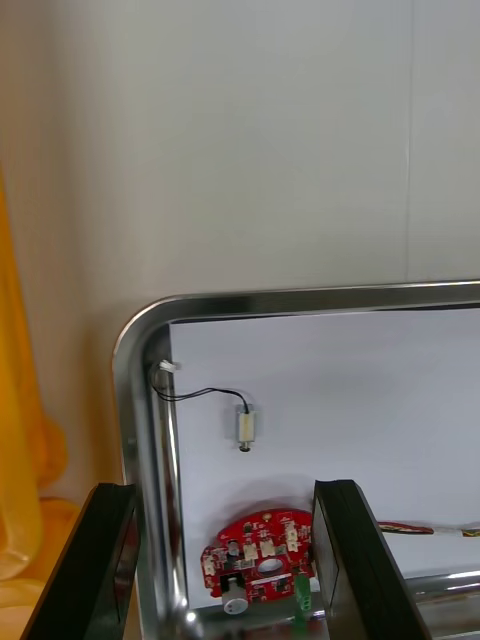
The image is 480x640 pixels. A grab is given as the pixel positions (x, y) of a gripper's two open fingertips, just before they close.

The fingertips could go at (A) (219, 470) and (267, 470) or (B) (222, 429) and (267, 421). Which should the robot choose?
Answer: B

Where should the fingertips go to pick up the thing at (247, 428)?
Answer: [[218, 423], [268, 420]]

